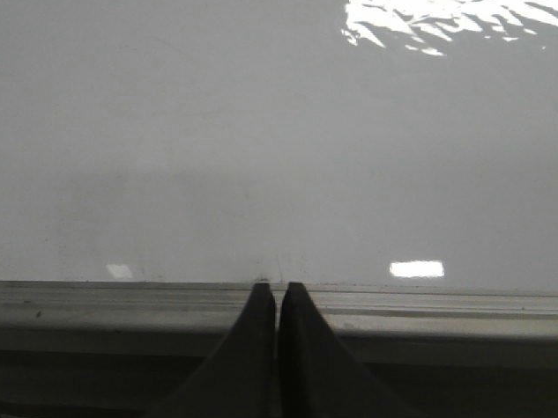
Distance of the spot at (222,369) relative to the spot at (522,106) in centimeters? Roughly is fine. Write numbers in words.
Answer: seventeen centimetres
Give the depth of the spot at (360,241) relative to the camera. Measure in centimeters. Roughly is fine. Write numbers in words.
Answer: nineteen centimetres
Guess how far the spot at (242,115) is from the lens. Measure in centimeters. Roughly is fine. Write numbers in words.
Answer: twenty centimetres
